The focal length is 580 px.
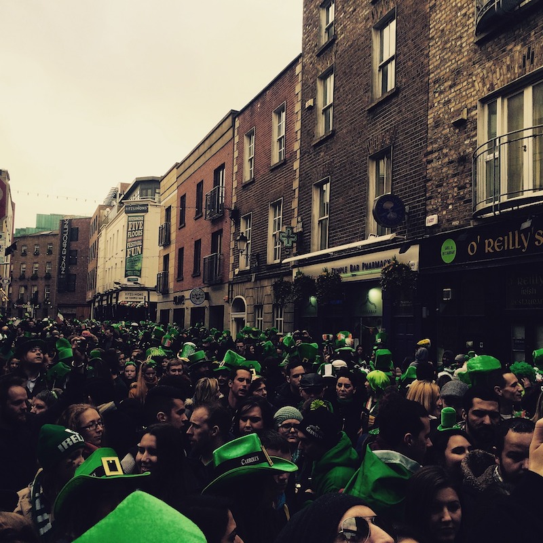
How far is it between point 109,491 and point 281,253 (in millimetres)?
17241

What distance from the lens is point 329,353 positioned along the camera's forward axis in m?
12.1

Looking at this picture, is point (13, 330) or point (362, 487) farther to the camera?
point (13, 330)

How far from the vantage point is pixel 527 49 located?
10.5 metres

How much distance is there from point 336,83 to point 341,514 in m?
16.6

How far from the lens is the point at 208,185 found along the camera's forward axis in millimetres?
28672

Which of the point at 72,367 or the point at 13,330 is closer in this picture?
the point at 72,367

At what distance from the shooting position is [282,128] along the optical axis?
69.9 feet

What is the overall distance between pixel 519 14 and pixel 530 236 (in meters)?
4.10

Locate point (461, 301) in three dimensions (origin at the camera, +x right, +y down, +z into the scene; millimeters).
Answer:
(3989, 619, 12156)

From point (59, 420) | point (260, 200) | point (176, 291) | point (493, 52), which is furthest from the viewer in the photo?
point (176, 291)

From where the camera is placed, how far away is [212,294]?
2644cm

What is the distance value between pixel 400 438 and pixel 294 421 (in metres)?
1.20

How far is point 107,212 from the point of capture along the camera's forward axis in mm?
70125

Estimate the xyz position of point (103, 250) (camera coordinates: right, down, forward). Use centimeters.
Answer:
(-1933, -246, 6675)

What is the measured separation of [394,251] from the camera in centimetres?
1378

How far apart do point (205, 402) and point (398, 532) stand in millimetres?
2822

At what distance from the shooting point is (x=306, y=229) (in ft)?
60.2

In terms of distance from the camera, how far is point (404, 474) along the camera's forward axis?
10.7 feet

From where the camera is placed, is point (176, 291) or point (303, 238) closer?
point (303, 238)

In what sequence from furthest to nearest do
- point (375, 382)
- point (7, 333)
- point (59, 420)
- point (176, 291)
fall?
point (176, 291)
point (7, 333)
point (375, 382)
point (59, 420)

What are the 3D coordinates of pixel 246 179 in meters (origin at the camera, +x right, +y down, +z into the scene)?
(-1.04, -3.76, 23.73)

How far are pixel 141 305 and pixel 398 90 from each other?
34071 mm
